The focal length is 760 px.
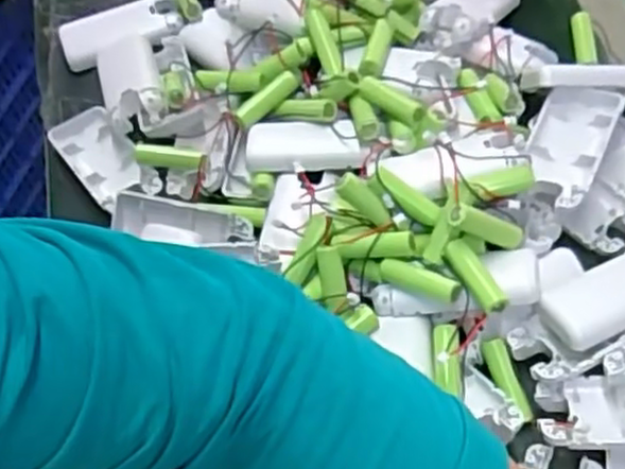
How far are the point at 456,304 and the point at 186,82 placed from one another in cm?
26.1

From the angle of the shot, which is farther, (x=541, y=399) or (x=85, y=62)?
(x=85, y=62)

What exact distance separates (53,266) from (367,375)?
0.418 ft

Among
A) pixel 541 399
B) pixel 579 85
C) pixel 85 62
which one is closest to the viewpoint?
pixel 541 399

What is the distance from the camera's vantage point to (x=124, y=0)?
2.149 feet

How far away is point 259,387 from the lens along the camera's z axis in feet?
0.942

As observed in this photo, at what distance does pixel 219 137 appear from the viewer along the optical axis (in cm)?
54.7

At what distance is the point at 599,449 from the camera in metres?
0.387

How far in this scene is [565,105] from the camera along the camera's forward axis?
50.6 centimetres

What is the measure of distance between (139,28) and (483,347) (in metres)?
0.376

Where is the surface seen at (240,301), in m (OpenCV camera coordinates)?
(-0.028, 0.028, 0.302)

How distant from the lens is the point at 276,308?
30.7 cm

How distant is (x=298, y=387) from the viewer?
29.0 centimetres

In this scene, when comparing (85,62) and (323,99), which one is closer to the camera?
(323,99)

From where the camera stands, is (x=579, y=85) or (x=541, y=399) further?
(x=579, y=85)

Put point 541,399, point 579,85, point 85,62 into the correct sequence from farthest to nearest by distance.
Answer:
point 85,62 > point 579,85 > point 541,399

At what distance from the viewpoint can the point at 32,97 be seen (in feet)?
4.624

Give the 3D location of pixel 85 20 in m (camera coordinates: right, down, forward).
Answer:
(-0.182, -0.168, 0.641)

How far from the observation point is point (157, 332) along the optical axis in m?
0.278

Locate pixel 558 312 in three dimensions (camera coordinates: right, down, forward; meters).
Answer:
(0.137, 0.044, 0.422)

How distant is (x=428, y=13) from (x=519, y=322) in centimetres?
24.4

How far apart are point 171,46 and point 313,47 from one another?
0.126m

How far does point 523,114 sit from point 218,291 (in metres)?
0.308
